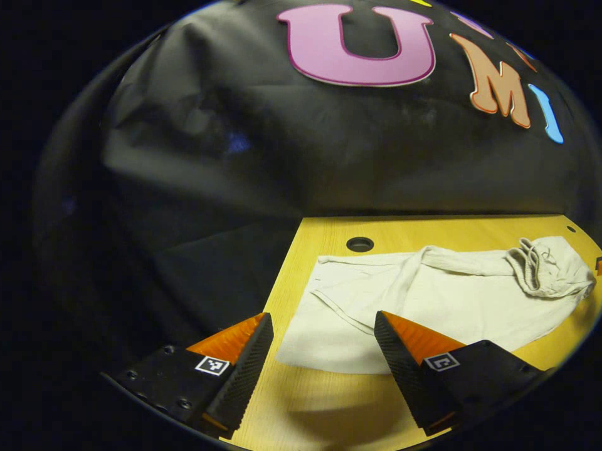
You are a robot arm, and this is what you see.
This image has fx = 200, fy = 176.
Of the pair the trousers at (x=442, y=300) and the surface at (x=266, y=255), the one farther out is the surface at (x=266, y=255).
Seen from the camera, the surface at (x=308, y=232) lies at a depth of 0.452 metres.
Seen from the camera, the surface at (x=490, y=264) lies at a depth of 0.225 metres.
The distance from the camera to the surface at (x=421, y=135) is 0.313 metres.
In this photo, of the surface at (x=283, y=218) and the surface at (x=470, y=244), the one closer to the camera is the surface at (x=470, y=244).
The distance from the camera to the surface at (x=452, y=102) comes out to 0.246 metres.
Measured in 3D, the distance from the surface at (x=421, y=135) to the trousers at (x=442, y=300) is 0.347 metres.
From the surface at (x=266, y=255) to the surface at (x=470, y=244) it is 0.500 metres.
